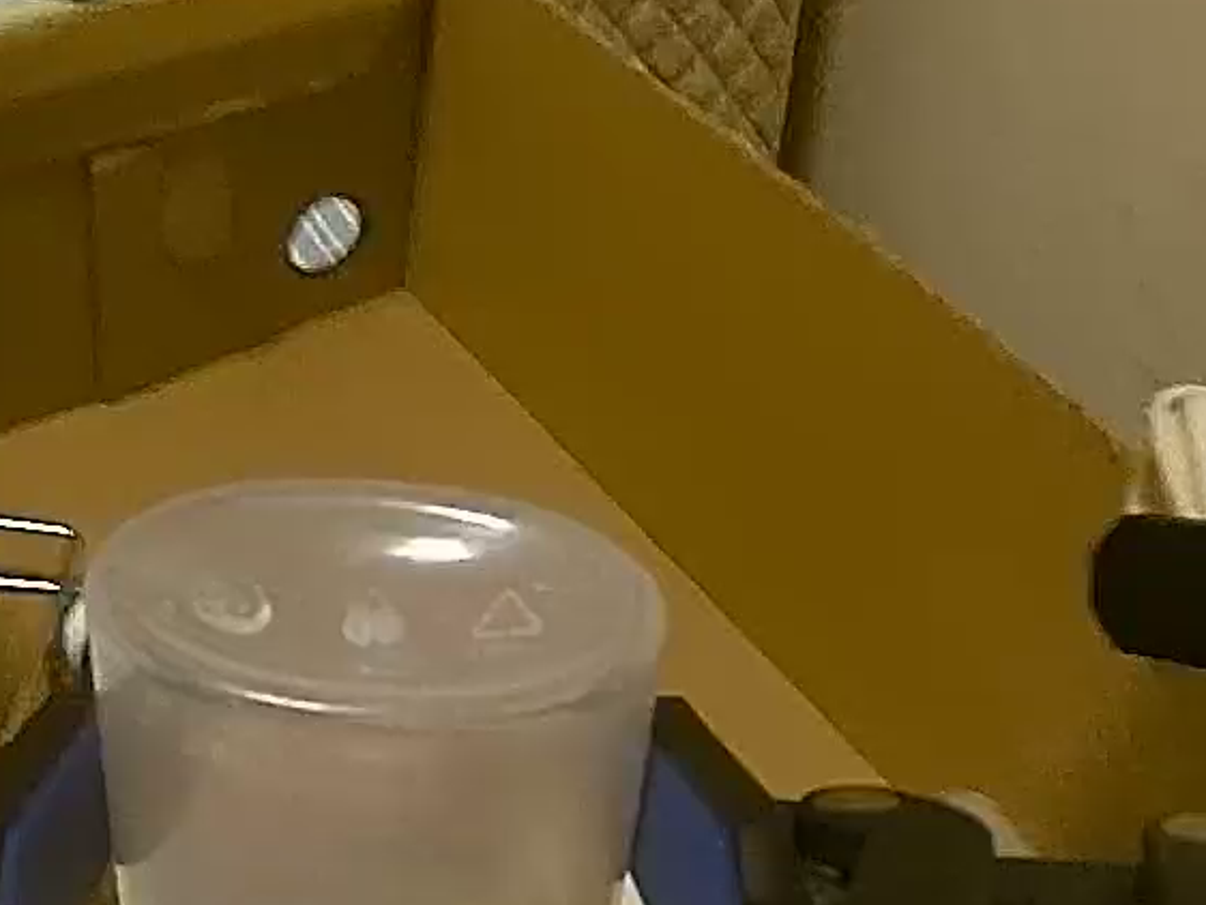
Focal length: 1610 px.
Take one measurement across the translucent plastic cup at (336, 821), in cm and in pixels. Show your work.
True size ≈ 4.4 cm
Edge pixels: (112, 821), (631, 821)
Size in pixels = 631 - 112 = 519 px
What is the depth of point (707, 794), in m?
0.119
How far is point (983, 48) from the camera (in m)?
0.910
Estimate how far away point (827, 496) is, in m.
0.372
